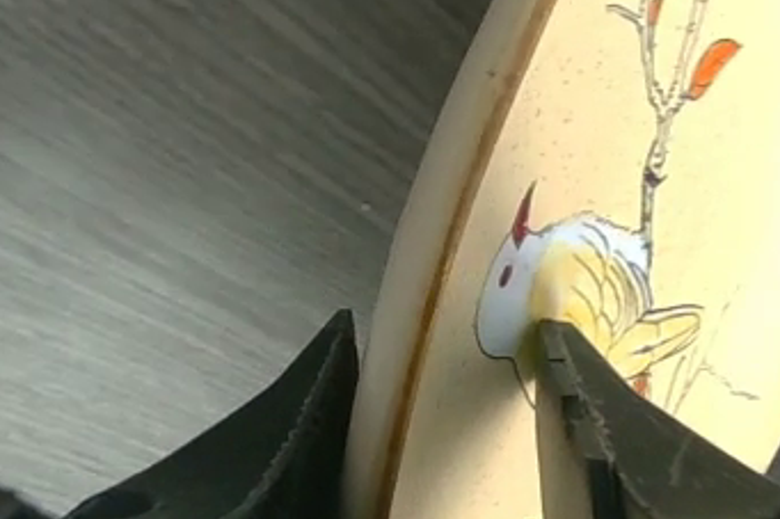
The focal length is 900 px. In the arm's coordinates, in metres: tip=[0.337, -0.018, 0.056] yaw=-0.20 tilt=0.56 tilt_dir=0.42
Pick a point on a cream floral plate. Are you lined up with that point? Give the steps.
Cream floral plate: pixel (723, 126)
Spot straight below the gripper: (453, 332)
Offset right in the image ≈ 0.063 m
Offset up in the image ≈ 0.020 m
Image right, in the arm's axes = (cos(yaw), sin(yaw)) = (cos(-0.20), sin(-0.20)) = (0.980, -0.199)
Image up, in the arm's axes = (-sin(yaw), cos(yaw)) = (0.199, 0.980)
Move = offset right * image right + offset up * image up = 0.063 * (0.980, -0.199) + 0.020 * (0.199, 0.980) = (0.066, 0.007) m
New position = tip + move = (0.337, -0.018) + (0.066, 0.007) = (0.403, -0.011) m
Distance to move = sqrt(0.066^2 + 0.007^2) = 0.066 m
Lined up (within 0.02 m)? 0.066 >= 0.02, so no
